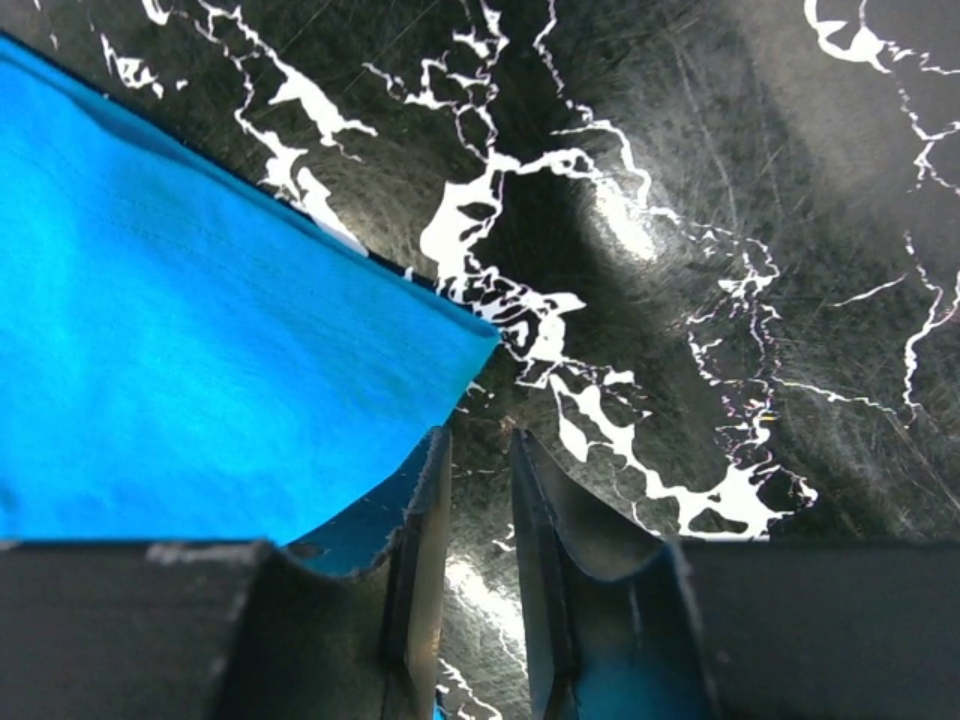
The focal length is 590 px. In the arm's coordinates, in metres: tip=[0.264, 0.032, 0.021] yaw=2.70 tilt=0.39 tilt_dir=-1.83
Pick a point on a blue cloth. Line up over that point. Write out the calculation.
Blue cloth: at (218, 374)
Spot straight below the gripper: (483, 412)
Error right in the image ≈ -0.071 m
Error up in the image ≈ 0.012 m
Image right, in the arm's axes = (cos(yaw), sin(yaw)) = (cos(2.70), sin(2.70)) = (-0.904, 0.427)
Image up, in the arm's axes = (-sin(yaw), cos(yaw)) = (-0.427, -0.904)
Move = error right · image right + error up · image up = -0.071 · (-0.904, 0.427) + 0.012 · (-0.427, -0.904) = (0.059, -0.041) m
Target = tip + move = (0.264, 0.032) + (0.059, -0.041) = (0.323, -0.009) m
Distance to move = √(0.059² + (-0.041)²) = 0.072 m
Lined up to begin with (within 0.02 m)? 0.072 ≥ 0.02, so no
